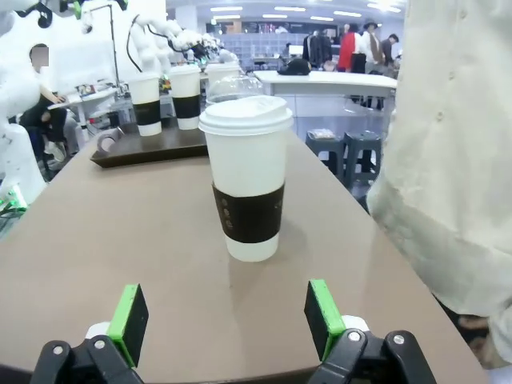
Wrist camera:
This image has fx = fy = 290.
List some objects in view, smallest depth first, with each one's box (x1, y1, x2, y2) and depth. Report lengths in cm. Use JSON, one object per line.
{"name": "white paper coffee cup", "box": [199, 95, 293, 262], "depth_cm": 24.0}
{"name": "clear plastic dome lid", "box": [206, 74, 264, 106], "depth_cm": 38.5}
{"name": "white paper coffee cup", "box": [169, 65, 201, 130], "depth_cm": 65.8}
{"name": "white paper coffee cup", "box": [128, 73, 162, 136], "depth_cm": 66.9}
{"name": "brown serving tray", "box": [90, 118, 208, 168], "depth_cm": 67.7}
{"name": "white paper coffee cup", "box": [205, 62, 241, 88], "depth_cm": 67.9}
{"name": "white table", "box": [254, 71, 398, 98], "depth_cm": 180.1}
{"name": "black cap", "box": [278, 58, 311, 75], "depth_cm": 189.7}
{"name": "white table", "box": [48, 88, 117, 129], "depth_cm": 206.0}
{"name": "gray plastic stool", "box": [306, 132, 344, 182], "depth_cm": 212.7}
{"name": "gray plastic stool", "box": [342, 131, 382, 191], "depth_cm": 215.2}
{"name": "red jacket", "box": [338, 32, 355, 71], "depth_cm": 473.3}
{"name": "computer monitor", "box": [289, 45, 303, 56], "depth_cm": 563.8}
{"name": "white table", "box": [252, 56, 282, 66], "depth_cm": 565.7}

